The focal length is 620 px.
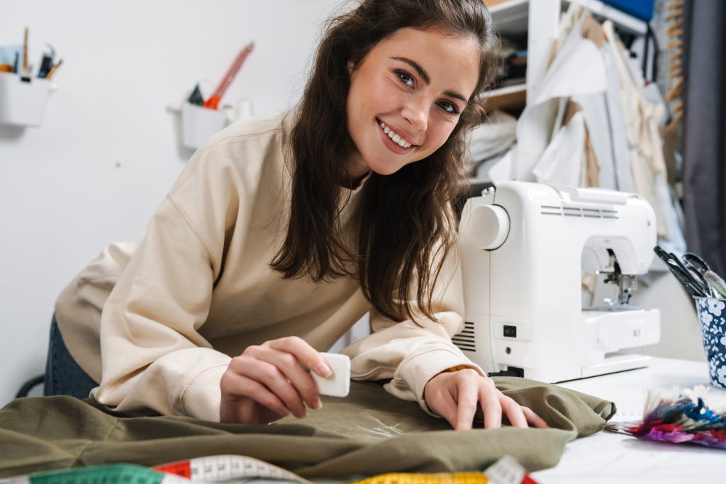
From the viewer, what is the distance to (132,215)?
6.04ft

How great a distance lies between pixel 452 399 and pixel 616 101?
1.39 m

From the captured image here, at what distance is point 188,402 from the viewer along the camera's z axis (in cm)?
73

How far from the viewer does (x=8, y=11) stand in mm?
1551

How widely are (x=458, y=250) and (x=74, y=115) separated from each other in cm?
114

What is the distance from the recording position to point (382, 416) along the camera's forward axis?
0.78m

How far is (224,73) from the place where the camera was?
2.00 m

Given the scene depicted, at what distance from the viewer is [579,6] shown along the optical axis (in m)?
1.93

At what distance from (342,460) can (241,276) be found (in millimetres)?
526

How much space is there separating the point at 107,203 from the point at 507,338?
3.99 feet

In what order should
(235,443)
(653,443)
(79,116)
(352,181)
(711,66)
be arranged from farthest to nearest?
(711,66) → (79,116) → (352,181) → (653,443) → (235,443)

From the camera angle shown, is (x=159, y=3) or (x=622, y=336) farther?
(x=159, y=3)

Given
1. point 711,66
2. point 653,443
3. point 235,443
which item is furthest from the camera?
point 711,66

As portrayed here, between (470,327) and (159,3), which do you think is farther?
(159,3)

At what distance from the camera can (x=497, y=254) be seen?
1145mm

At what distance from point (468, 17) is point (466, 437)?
25.1 inches

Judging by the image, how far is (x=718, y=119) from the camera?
1.99m

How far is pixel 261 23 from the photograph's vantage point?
212cm

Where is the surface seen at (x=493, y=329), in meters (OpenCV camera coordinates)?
(0.24, 0.16, 1.15)

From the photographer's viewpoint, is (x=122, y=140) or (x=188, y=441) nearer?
(x=188, y=441)

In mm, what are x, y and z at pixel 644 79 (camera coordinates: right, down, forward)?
(1018, -589, 2258)

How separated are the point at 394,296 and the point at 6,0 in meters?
1.26

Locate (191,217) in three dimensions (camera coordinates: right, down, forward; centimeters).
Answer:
(-24, -4, 89)
